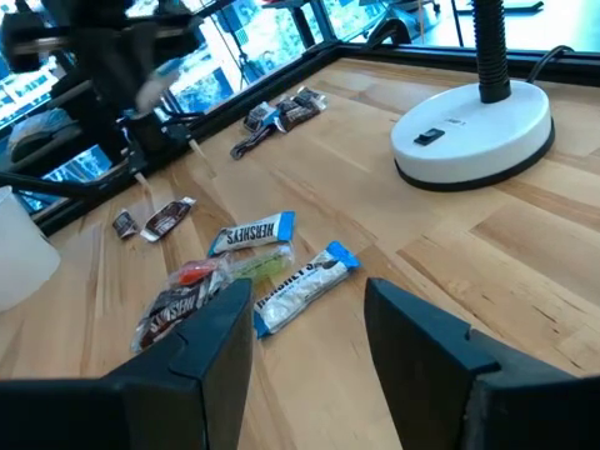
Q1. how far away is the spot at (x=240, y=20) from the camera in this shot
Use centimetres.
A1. 327.3 centimetres

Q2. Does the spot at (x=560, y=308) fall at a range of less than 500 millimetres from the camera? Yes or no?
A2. yes

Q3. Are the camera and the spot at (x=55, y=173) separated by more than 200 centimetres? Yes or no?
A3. no

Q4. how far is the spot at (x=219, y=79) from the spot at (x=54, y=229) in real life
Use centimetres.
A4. 301.5 centimetres

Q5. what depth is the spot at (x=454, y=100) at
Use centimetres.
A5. 37.8 centimetres

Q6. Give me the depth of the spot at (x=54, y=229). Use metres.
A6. 0.674 metres

